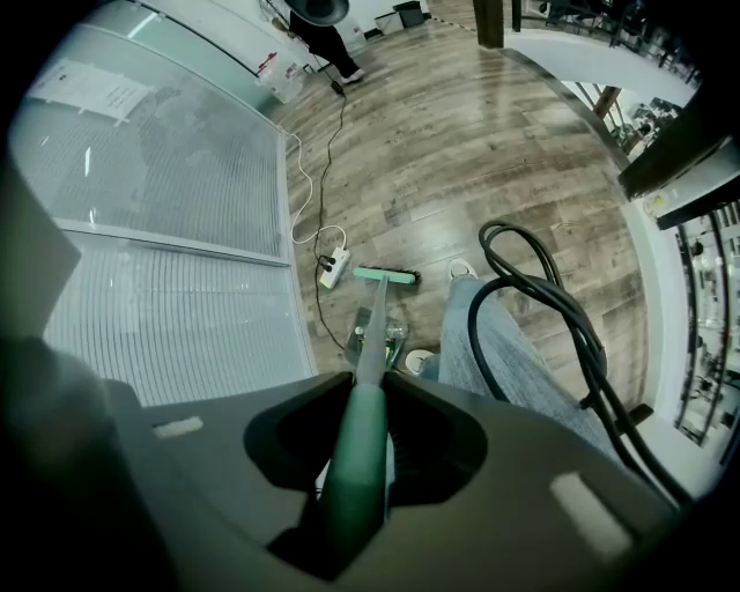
**Question:** I want to know how far the dustpan seen at (397, 332) is from the camera. [inches]
**Answer:** 30.2 inches

**Question:** closer to camera: the point at (323, 212) or the point at (413, 257)?
**Answer:** the point at (413, 257)

**Question:** Estimate the camera's range to the point at (450, 251). [inches]
**Answer:** 26.8 inches

**Question:** I wonder if the point at (296, 193) is further away from the camera than the point at (213, 353). (yes/no)
**Answer:** yes

